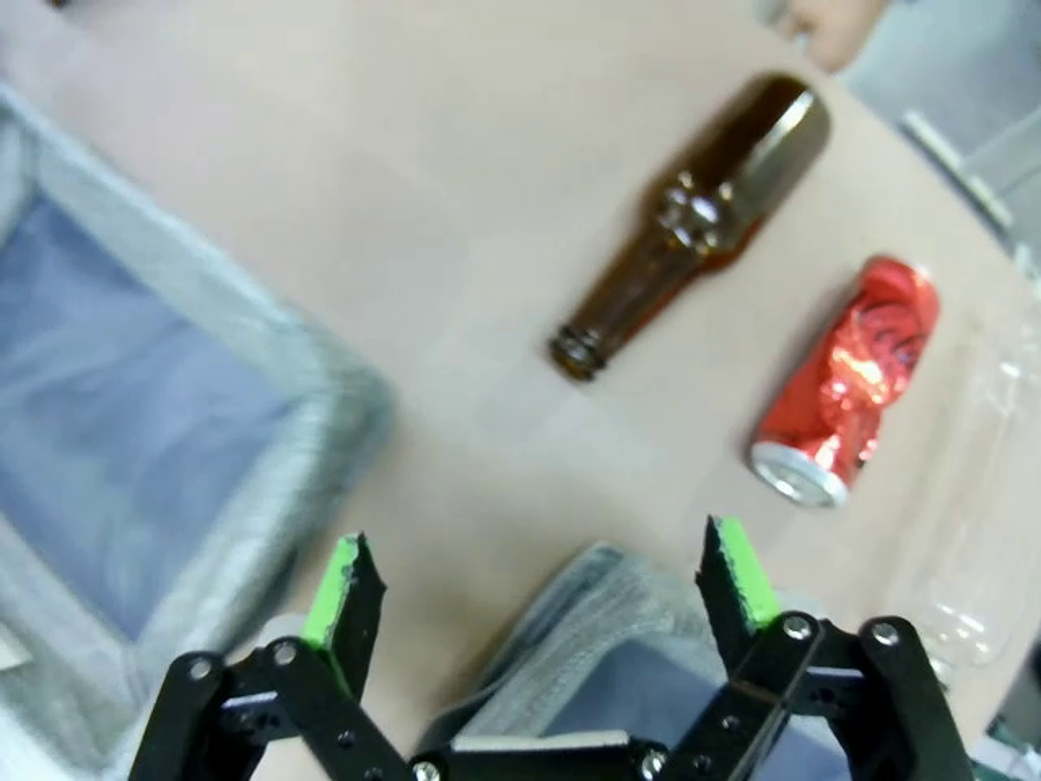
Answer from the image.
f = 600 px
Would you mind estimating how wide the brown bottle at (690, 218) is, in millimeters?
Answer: around 45 millimeters
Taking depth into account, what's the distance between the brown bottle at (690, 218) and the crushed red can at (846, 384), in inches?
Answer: around 4.1 inches
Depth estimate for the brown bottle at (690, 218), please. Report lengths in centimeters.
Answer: around 24.4 centimeters
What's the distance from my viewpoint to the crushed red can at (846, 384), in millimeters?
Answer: around 243 millimeters
